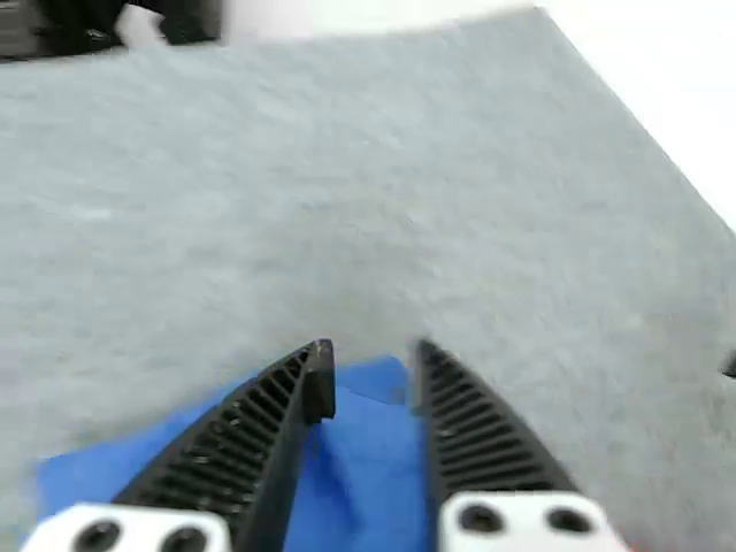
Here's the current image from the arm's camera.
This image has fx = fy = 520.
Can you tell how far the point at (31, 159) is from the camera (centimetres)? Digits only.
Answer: 28.3
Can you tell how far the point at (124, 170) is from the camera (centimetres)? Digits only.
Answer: 29.2
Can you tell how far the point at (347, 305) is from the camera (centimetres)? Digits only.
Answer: 27.8
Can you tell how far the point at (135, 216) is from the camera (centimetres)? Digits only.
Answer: 28.0
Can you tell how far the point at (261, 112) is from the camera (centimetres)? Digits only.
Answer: 33.3
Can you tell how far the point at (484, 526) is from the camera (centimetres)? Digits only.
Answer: 7.6
